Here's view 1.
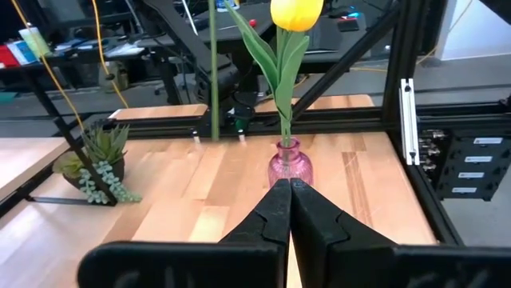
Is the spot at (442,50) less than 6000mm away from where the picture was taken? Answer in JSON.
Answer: {"value": true}
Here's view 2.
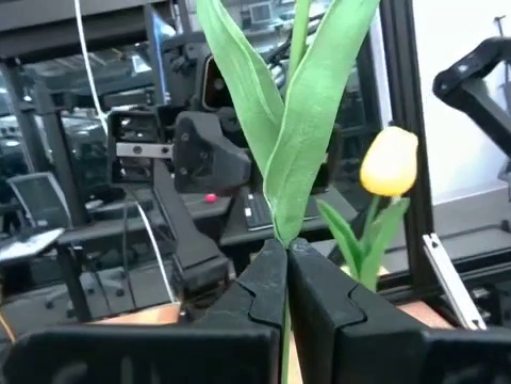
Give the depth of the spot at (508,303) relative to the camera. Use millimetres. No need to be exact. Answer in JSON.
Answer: {"value_mm": 576}
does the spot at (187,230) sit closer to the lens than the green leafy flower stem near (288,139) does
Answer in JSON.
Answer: {"value": false}
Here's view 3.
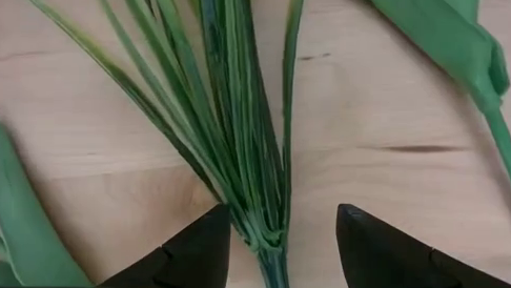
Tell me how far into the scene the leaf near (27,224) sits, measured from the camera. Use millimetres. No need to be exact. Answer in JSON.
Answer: {"value_mm": 120}
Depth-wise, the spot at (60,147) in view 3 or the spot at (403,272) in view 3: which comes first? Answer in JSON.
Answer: {"value": "spot at (403,272) in view 3"}
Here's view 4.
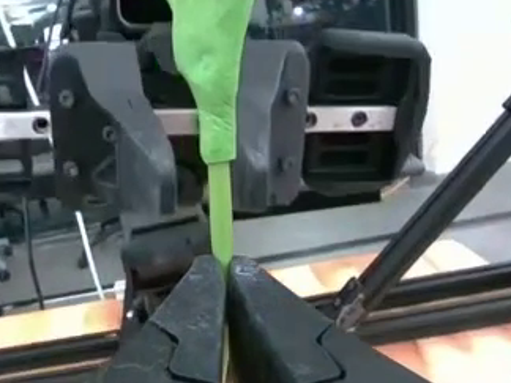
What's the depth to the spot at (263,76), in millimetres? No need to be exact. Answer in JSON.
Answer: {"value_mm": 162}
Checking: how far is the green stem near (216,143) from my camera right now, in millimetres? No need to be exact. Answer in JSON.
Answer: {"value_mm": 108}
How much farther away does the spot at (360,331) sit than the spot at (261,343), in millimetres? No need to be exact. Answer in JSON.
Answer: {"value_mm": 416}
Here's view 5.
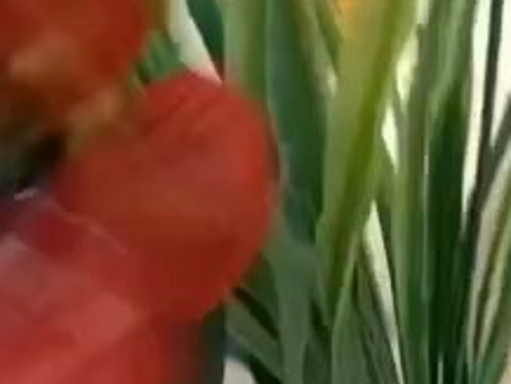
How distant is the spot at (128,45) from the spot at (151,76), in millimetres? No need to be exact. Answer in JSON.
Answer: {"value_mm": 4}
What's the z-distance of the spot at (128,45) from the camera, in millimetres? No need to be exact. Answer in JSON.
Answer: {"value_mm": 69}
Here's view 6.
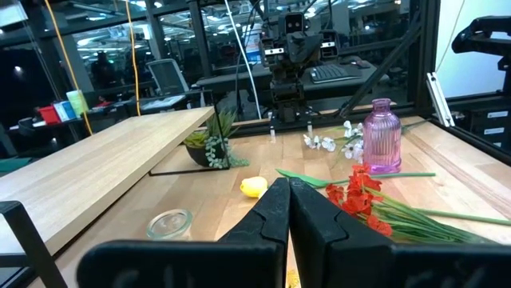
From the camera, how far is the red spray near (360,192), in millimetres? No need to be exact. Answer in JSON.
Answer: {"value_mm": 356}
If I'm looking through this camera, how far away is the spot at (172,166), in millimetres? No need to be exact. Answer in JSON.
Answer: {"value_mm": 655}
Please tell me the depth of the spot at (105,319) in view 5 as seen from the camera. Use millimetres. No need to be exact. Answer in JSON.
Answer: {"value_mm": 66}
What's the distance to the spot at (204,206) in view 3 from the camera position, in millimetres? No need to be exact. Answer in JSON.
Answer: {"value_mm": 128}
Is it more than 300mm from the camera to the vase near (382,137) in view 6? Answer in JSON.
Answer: {"value": true}
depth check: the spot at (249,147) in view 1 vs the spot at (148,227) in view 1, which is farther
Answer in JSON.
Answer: {"value": "spot at (249,147) in view 1"}
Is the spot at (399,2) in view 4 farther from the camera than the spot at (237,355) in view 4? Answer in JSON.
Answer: {"value": true}
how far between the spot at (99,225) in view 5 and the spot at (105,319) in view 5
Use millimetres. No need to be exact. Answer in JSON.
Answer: {"value_mm": 8}
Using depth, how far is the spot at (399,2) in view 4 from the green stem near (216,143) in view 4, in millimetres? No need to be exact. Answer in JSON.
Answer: {"value_mm": 3653}
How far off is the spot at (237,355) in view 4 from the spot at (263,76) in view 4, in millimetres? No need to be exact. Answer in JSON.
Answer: {"value_mm": 97}
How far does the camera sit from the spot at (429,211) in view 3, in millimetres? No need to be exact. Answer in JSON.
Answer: {"value_mm": 129}
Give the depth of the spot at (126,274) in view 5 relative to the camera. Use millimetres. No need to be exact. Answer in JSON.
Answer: {"value_mm": 67}
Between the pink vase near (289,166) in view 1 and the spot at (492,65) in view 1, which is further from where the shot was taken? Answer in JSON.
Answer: {"value": "spot at (492,65) in view 1"}
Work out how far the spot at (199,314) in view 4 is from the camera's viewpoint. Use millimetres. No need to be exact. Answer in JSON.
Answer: {"value_mm": 77}
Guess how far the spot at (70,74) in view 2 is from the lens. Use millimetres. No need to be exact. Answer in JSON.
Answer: {"value_mm": 3074}
